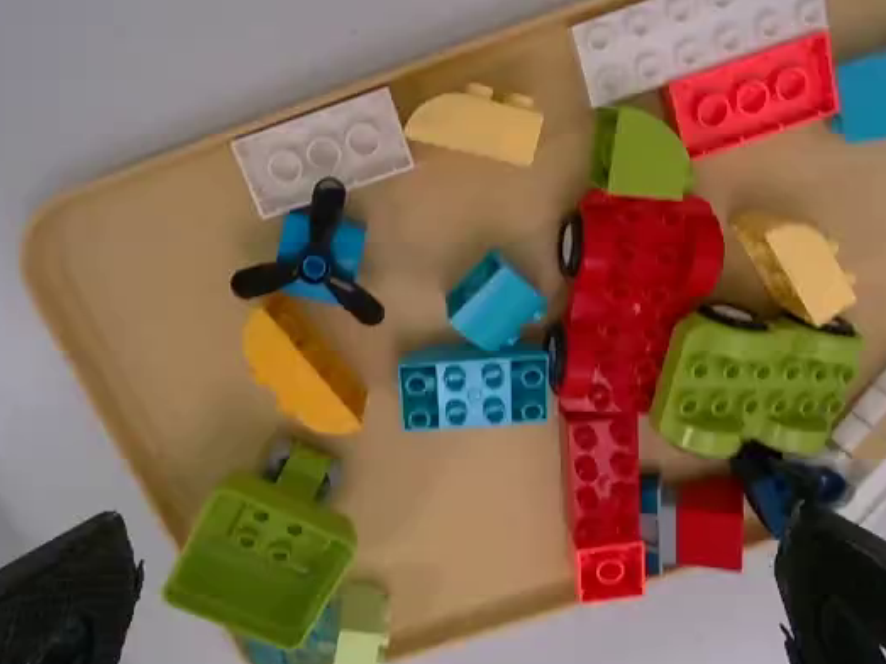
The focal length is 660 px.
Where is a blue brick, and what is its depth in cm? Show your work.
Pixel: (473, 388)
Edges: (399, 390), (547, 380)
Size in pixels = √((547 - 399)² + (390 - 380)²) = 148 px
Physical size ≈ 6.3 cm
Distance = focal length × physical size / size in pixels = 660 × 6.3 / 148 = 28.1 cm
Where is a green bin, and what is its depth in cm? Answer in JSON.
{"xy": [261, 556], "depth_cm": 30.1}
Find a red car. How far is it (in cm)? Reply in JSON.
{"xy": [634, 298], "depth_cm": 26.9}
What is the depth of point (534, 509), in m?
0.325
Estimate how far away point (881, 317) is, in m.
0.302
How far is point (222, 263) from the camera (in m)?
0.281
